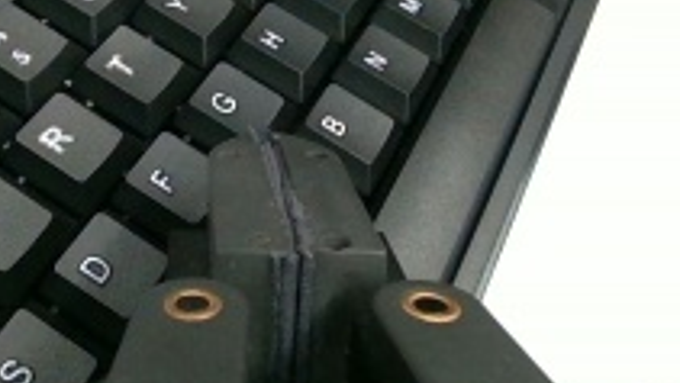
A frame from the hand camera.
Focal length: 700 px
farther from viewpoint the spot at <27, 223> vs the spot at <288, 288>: the spot at <27, 223>
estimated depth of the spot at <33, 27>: 11.7 centimeters
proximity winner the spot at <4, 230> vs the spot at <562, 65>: the spot at <4, 230>
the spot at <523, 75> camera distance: 15.4 centimeters
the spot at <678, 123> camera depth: 18.7 centimeters
